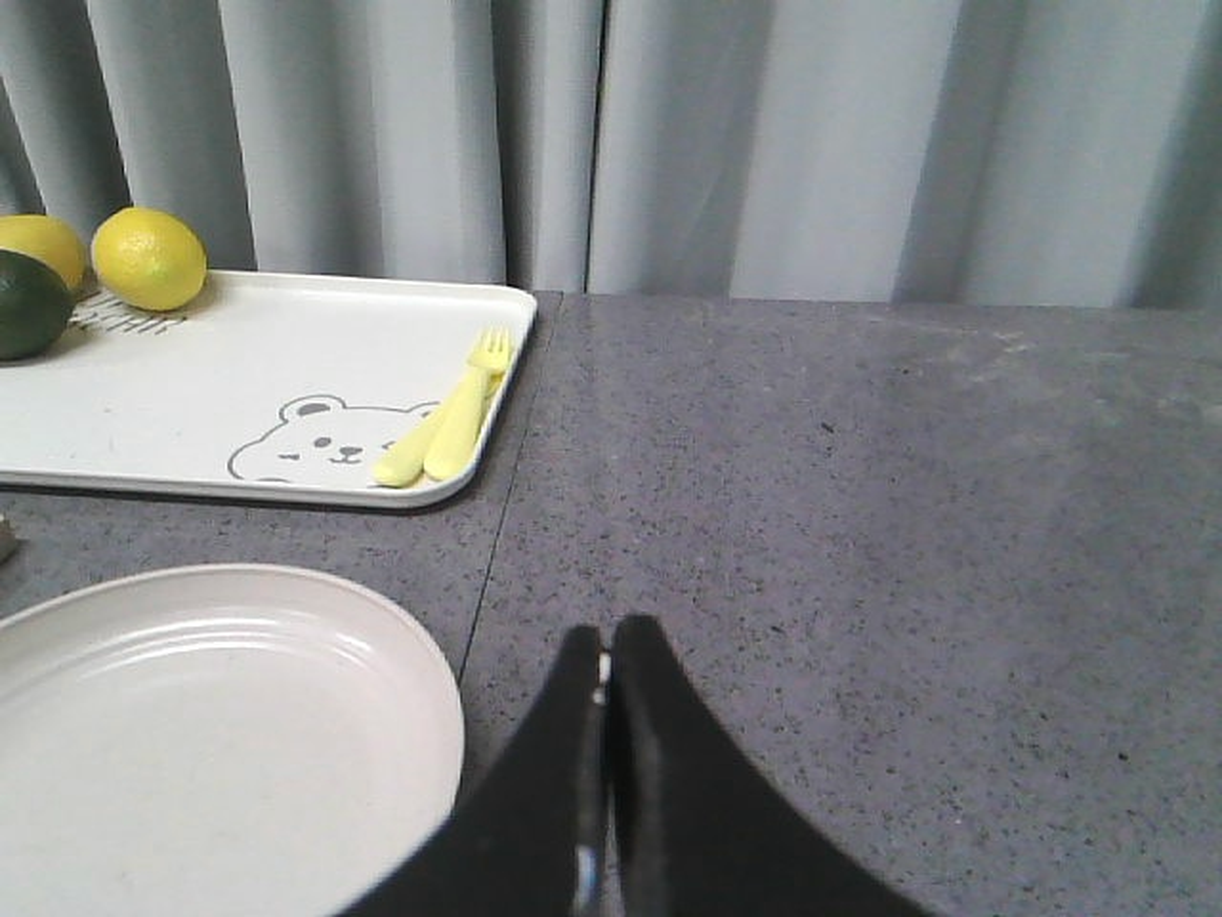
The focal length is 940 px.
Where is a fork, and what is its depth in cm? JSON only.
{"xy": [451, 447], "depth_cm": 48.0}
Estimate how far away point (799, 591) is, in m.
0.41
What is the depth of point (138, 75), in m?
0.66
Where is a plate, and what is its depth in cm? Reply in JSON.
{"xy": [231, 736], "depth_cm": 33.2}
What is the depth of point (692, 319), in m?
0.67
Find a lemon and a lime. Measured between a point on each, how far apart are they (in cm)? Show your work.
Lemon: at (149, 262), depth ≈ 60.4 cm
Lime: at (35, 300), depth ≈ 55.8 cm
Gap across the image ≈ 5.5 cm
Depth gap = 60.4 − 55.8 = 4.6 cm
Total distance = √(gap across the image² + depth gap²) = √(5.5² + 4.6²) = 7.2 cm
